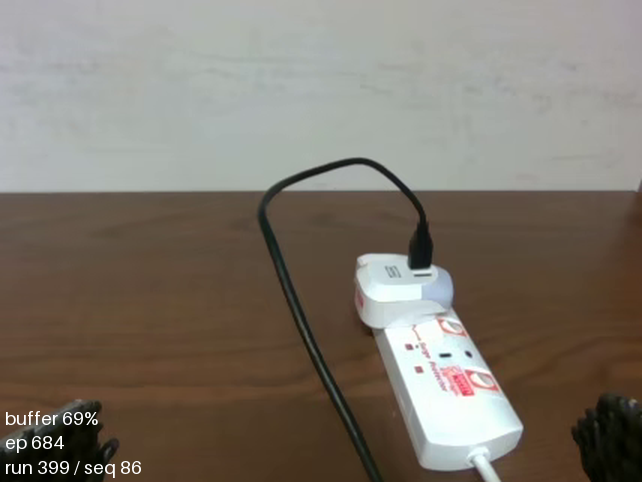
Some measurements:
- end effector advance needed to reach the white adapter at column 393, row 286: 23.5 centimeters
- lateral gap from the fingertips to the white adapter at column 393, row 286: Right: 4.2 centimeters
